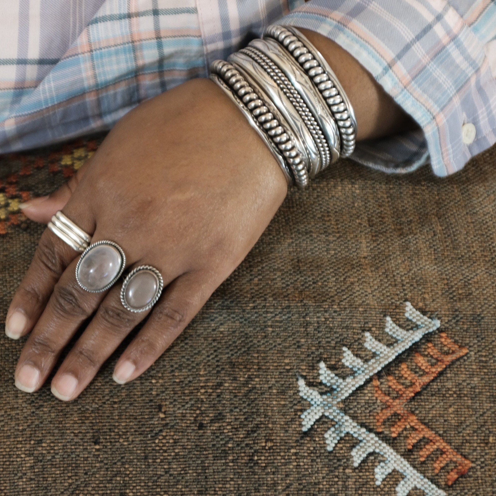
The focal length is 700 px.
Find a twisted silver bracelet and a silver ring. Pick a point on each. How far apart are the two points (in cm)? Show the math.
Twisted silver bracelet: at (291, 101), depth ~ 31.4 cm
Silver ring: at (95, 269), depth ~ 30.5 cm
Offset across the image ~ 11.6 cm
Depth offset = 31.4 - 30.5 = 0.9 cm
Distance = sqrt(offset across the image**2 + depth offset**2) = sqrt(11.6**2 + 0.9**2) = 11.6 cm
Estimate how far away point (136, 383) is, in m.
0.315
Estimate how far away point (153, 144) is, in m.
0.319
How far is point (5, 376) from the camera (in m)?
0.315
